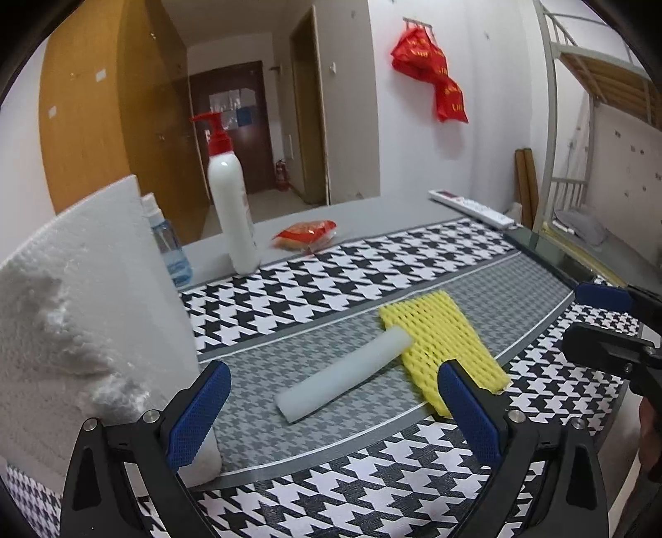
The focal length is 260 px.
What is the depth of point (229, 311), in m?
0.252
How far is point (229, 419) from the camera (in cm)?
15.5
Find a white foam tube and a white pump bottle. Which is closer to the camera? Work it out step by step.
White foam tube: pixel (332, 382), depth ~ 16.6 cm
White pump bottle: pixel (224, 172), depth ~ 23.3 cm
Depths: 16.6 < 23.3
Closer: white foam tube
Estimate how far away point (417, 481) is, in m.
0.113
